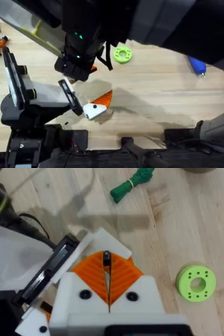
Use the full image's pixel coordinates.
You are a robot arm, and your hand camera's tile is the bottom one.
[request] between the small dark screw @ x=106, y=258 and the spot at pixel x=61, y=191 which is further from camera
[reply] the spot at pixel x=61, y=191
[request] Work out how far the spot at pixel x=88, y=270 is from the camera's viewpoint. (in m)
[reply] roughly 0.167 m
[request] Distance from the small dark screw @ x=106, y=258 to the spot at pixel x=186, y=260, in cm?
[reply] roughly 29.5 cm
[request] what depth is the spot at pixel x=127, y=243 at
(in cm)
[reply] roughly 39.4 cm
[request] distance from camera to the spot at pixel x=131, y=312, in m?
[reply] roughly 0.115 m
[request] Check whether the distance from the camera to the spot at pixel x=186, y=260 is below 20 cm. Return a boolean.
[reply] false
